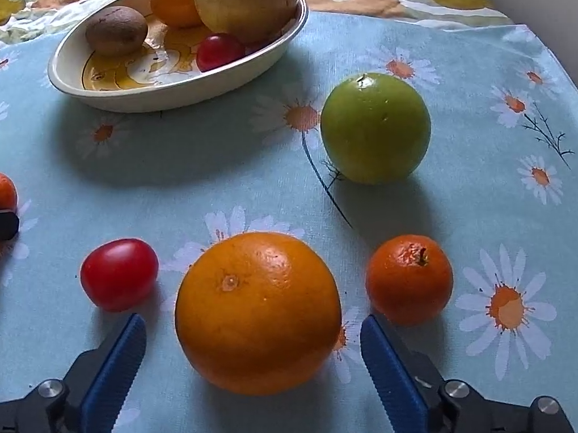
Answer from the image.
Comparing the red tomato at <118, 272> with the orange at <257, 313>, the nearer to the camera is the orange.
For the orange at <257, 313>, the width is 53 millimetres.
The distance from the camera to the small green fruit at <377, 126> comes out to 135 millimetres.
